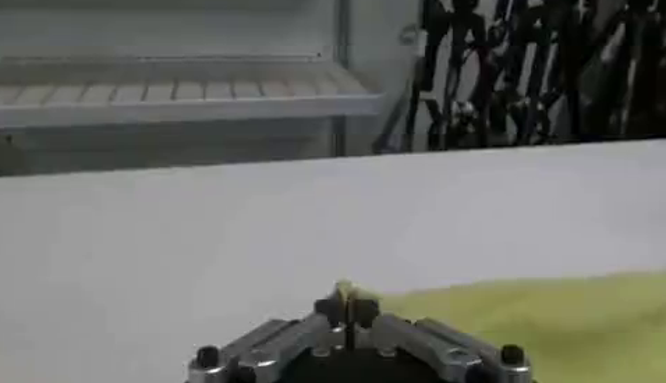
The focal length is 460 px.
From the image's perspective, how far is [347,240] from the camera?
1.183ft

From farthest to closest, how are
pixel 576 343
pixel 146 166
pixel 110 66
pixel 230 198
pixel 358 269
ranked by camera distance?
pixel 146 166
pixel 110 66
pixel 230 198
pixel 358 269
pixel 576 343

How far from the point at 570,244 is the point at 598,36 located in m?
1.219

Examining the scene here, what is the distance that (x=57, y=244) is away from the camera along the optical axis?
0.331 metres

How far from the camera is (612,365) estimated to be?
250mm

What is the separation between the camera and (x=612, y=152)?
0.570 meters

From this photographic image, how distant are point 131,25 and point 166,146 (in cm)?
31.2

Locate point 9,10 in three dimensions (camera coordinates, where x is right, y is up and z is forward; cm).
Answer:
(-74.2, 41.4, 101.9)

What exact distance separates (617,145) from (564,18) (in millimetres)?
760

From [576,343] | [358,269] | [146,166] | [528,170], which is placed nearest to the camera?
[576,343]

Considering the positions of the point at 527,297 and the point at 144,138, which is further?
the point at 144,138

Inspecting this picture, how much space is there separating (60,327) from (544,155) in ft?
1.673

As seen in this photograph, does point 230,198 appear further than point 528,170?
No

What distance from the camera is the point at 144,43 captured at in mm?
1127

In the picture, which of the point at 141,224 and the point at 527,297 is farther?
the point at 141,224

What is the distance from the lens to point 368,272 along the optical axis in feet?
1.068

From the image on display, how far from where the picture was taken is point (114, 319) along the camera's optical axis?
268mm

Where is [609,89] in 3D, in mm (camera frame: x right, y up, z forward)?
(788, 290, 1333)

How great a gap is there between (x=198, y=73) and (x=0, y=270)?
828mm

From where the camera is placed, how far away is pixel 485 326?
0.271 m

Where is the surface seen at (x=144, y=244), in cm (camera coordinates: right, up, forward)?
(-14.1, -4.0, 33.8)

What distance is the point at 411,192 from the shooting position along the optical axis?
0.438 m

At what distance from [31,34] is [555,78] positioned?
4.603 feet
